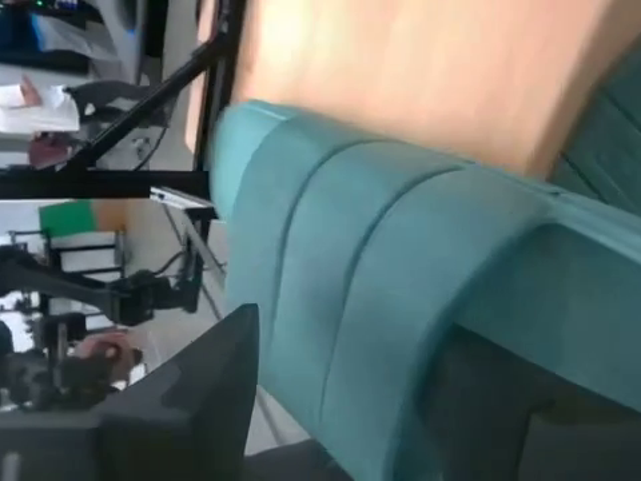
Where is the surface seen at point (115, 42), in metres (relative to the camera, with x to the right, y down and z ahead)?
(-0.496, -0.480, 1.016)

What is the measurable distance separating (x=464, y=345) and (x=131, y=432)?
2.49 inches

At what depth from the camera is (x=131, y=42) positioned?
2.961 ft

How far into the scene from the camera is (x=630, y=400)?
0.100 meters

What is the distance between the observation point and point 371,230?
0.329ft

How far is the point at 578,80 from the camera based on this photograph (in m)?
0.123

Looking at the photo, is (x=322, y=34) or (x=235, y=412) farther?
(x=322, y=34)

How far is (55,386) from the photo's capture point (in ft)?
1.882

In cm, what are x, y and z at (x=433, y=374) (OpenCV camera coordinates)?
(2.3, 2.7, 8.8)

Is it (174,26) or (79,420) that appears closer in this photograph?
(79,420)

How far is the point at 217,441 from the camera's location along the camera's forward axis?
0.211 feet

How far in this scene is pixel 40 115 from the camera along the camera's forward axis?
10.687 feet

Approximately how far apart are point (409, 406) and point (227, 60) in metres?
0.641

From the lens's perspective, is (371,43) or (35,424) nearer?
(35,424)

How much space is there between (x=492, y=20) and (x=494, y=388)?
0.116 m

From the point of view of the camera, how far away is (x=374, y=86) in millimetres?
180

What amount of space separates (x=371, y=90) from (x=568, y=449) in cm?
15.5

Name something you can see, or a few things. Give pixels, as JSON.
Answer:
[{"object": "ribbed strap", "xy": [379, 267]}]
